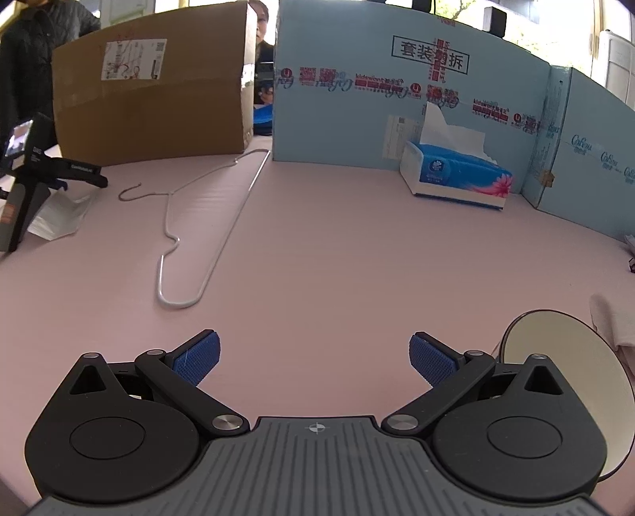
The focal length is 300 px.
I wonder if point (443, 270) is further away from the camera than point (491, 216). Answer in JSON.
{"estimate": false}
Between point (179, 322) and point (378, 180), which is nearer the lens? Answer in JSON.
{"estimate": "point (179, 322)"}
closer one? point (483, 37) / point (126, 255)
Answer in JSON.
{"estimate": "point (126, 255)"}
